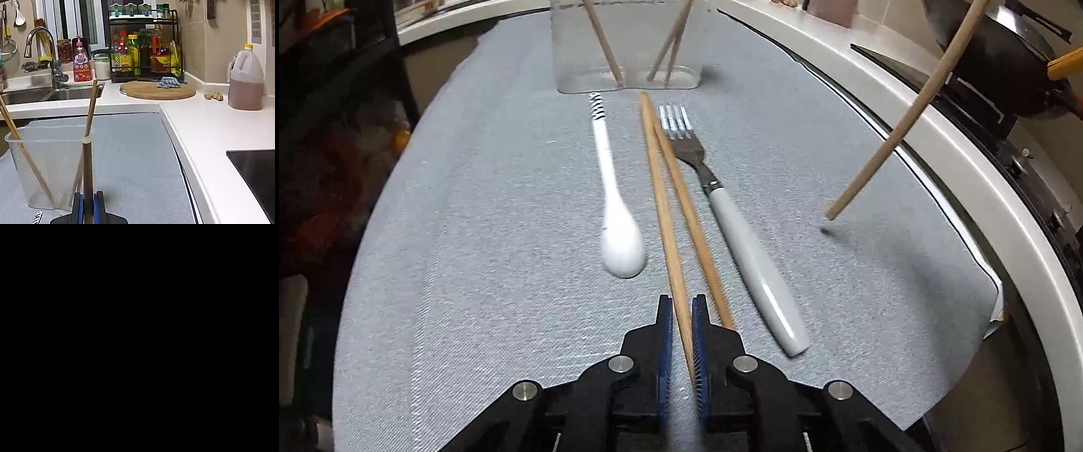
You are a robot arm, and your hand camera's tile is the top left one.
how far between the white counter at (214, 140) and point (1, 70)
Just about 128.9 centimeters.
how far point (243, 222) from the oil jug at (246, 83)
The distance is about 60.5 centimeters.
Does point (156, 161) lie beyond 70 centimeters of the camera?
No
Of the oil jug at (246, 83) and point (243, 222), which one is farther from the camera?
The farther one is the oil jug at (246, 83).
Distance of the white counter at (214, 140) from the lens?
The white counter at (214, 140) sits about 54.3 centimeters away.
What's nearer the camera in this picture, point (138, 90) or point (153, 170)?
Point (153, 170) is nearer.
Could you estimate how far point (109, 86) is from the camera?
It's roughly 115.0 centimeters from the lens.
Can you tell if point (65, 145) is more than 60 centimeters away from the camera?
No
